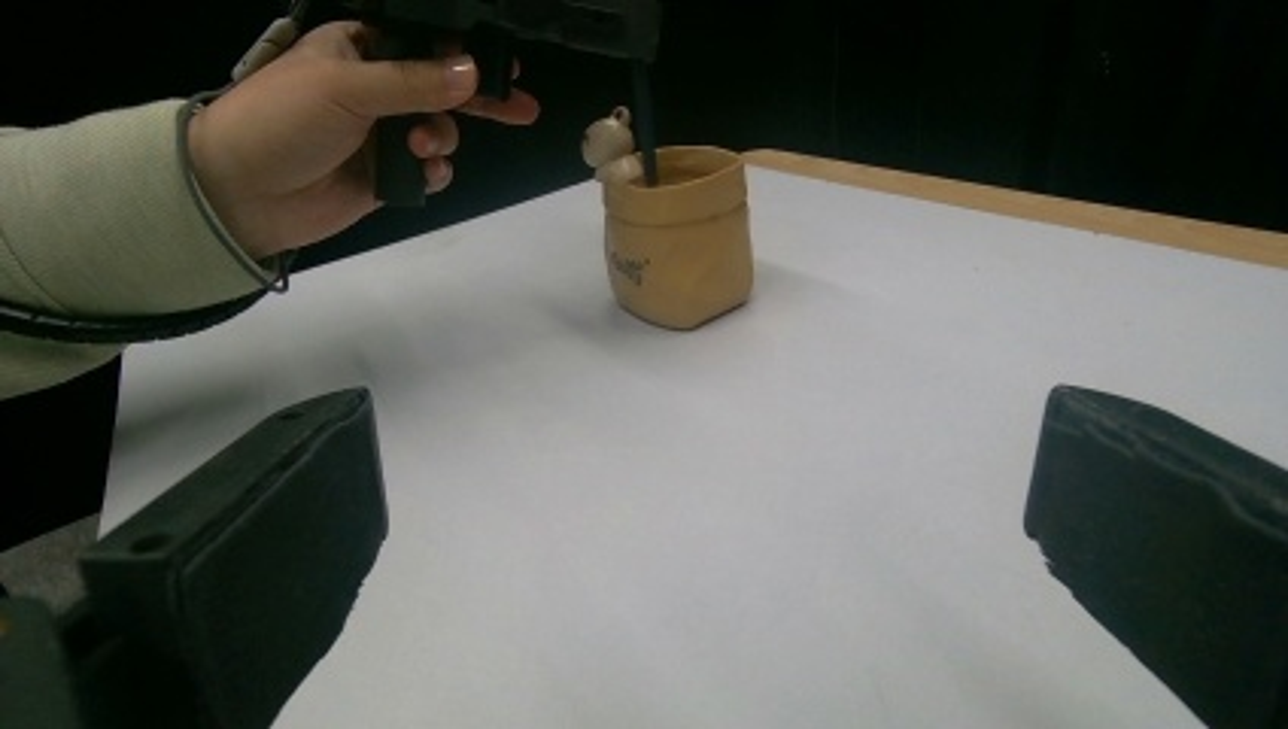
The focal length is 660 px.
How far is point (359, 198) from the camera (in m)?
0.327
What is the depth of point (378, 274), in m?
0.482
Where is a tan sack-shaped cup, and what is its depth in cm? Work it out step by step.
Location: (678, 229)
Edges: (605, 241), (747, 234)
Span in pixels = √((747 − 605)² + (241 − 234)²) = 142 px
Real span ≈ 7.5 cm
Depth = focal length × real span / span in pixels = 660 × 7.5 / 142 = 34.9 cm
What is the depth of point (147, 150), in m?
0.272
